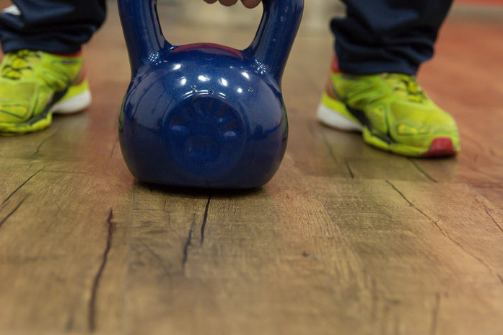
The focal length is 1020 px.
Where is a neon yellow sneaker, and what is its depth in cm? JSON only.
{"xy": [388, 115], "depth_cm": 135.4}
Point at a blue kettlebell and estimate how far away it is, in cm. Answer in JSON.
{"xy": [204, 87], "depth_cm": 107.6}
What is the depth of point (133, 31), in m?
1.133
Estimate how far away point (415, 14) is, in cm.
137.2
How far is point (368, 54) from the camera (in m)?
1.405
